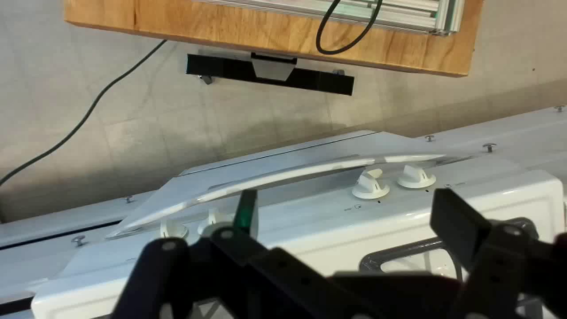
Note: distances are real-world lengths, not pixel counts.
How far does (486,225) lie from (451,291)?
0.049m

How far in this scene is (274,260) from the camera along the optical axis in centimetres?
9.4

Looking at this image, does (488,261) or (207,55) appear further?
(207,55)

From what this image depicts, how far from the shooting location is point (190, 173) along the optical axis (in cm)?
109.7

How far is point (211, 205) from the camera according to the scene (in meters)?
0.615

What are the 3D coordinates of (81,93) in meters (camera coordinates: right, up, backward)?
(-0.802, 0.271, -1.282)

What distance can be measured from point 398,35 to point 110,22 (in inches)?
17.56

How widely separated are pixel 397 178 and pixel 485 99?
1.106 m

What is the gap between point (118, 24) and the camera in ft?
1.611

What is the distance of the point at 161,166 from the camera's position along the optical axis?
135.2cm

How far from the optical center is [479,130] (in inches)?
39.79

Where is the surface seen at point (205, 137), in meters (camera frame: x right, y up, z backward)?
(-0.329, 0.101, -1.344)

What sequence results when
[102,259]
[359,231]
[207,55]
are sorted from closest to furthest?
[359,231] < [102,259] < [207,55]

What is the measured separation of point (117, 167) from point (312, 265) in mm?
1157

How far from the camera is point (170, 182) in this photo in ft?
3.269

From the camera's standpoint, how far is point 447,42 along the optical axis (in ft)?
1.724

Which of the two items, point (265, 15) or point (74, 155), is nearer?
point (265, 15)

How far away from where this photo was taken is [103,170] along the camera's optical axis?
1343 millimetres

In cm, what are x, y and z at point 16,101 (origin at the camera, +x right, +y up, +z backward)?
(-105.2, 23.8, -127.5)

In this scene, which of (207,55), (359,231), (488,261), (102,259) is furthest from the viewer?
(207,55)

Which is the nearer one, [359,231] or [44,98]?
[359,231]

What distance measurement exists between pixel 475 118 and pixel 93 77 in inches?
62.30
